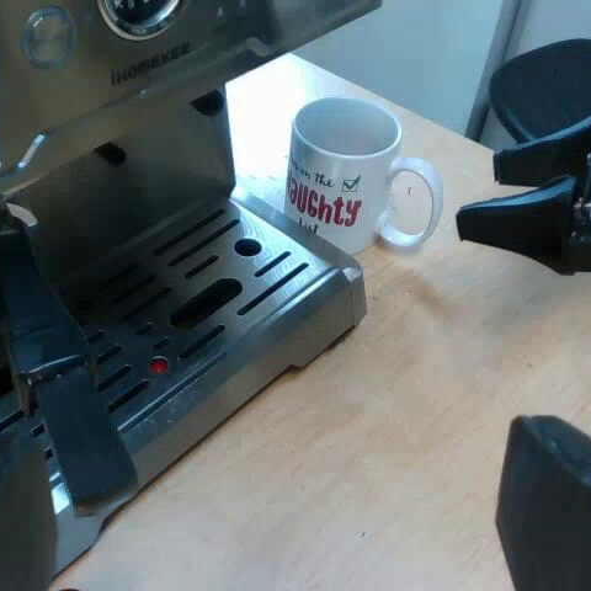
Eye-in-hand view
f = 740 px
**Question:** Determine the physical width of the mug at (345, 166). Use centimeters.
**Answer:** That'd be about 10.8 centimeters.

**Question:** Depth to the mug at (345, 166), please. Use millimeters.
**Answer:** I'd say 520 millimeters.

